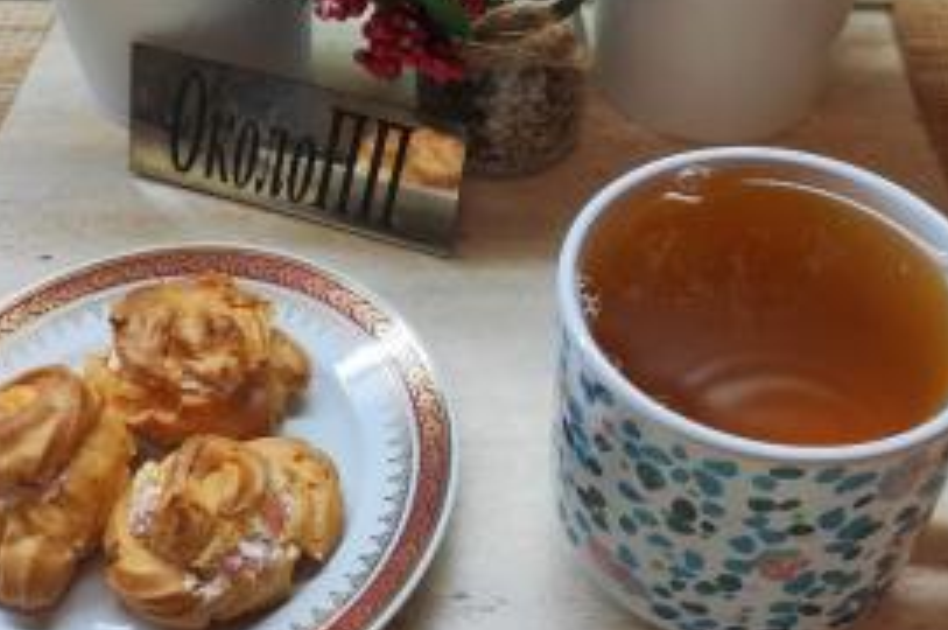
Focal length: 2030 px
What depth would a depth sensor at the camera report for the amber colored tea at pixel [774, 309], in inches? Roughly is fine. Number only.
18
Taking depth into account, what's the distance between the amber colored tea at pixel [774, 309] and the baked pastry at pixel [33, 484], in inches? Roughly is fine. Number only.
7
